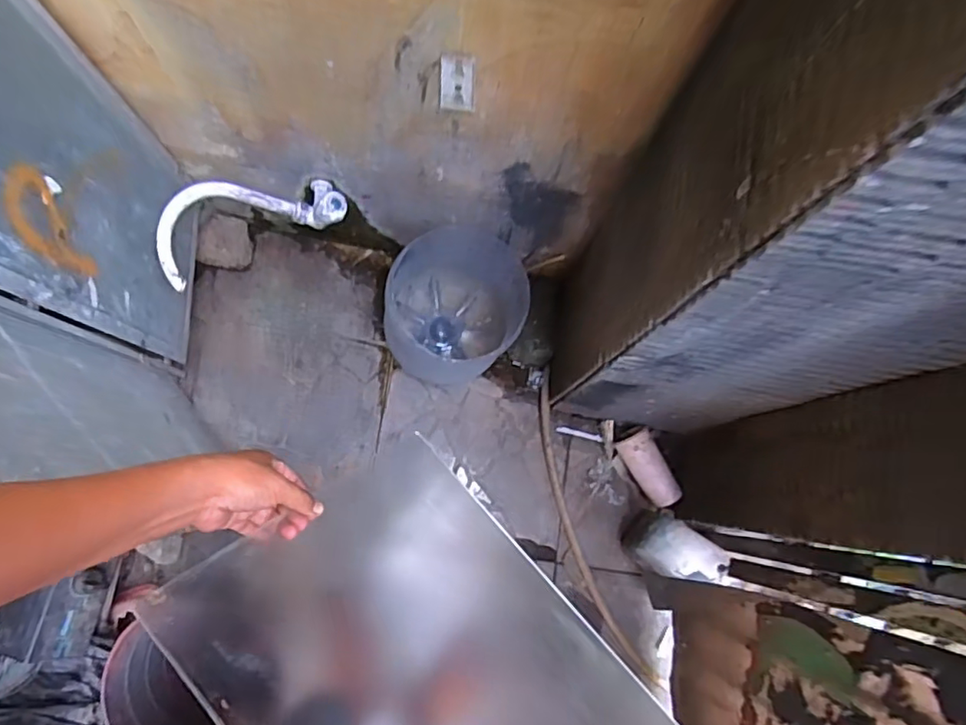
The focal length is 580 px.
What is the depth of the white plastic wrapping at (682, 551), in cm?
115.8
